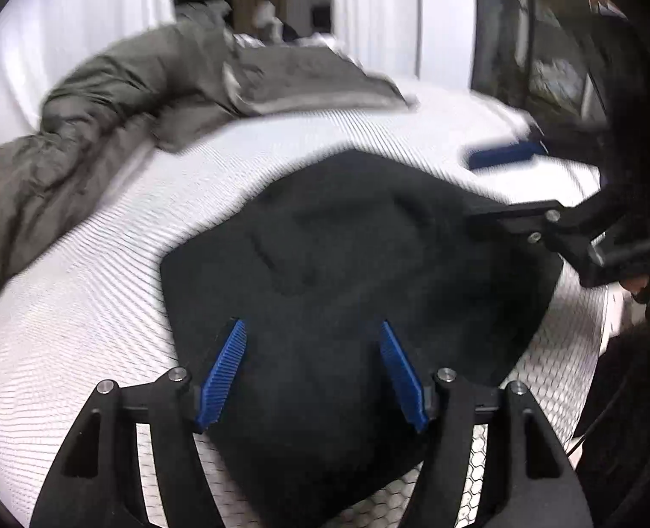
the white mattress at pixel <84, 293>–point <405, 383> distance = 346 mm
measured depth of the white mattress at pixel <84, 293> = 218 mm
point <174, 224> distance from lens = 294 mm
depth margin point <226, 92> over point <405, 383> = 387 mm
